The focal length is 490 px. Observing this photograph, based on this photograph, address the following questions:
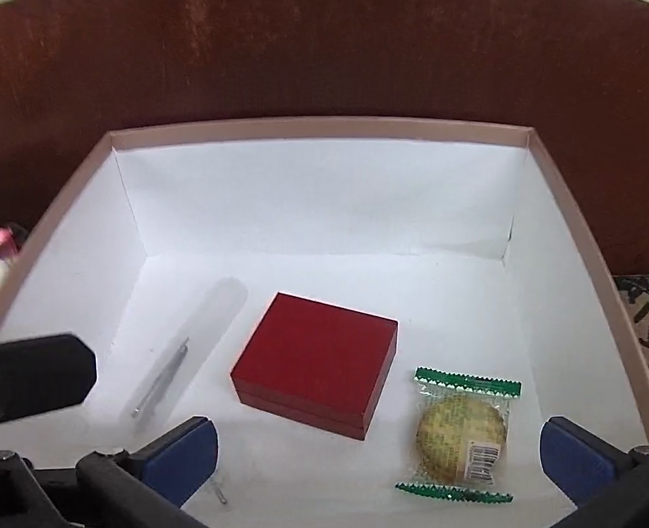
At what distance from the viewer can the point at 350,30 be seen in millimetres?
291

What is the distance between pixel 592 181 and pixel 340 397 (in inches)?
9.82

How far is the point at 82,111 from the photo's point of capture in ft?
1.082

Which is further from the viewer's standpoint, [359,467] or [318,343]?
[318,343]

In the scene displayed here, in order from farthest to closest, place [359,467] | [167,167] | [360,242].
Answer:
1. [360,242]
2. [167,167]
3. [359,467]

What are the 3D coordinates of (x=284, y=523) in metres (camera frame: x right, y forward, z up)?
(-0.024, 0.240, -0.138)

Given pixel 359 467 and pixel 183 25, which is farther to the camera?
pixel 183 25

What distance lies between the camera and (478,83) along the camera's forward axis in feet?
0.997

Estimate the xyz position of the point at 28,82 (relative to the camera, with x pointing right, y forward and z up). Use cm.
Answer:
(-22.9, 31.4, 14.1)

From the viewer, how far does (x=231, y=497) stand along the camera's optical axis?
253mm

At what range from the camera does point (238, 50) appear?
11.88 inches

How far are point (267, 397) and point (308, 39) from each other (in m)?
0.221

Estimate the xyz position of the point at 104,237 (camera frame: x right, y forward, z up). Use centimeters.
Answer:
(-15.7, 33.1, 2.1)

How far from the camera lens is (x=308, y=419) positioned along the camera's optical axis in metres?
0.280

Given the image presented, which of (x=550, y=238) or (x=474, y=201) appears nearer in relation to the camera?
(x=550, y=238)

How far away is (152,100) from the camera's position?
0.324m

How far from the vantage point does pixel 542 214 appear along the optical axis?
0.946ft

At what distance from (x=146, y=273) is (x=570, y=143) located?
0.342 meters

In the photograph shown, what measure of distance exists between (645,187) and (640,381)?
9.41 inches

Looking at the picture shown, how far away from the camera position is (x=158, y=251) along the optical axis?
0.400 m

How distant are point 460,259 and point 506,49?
0.547 ft

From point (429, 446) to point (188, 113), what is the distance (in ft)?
0.877

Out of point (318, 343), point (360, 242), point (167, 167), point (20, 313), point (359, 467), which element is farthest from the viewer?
point (360, 242)
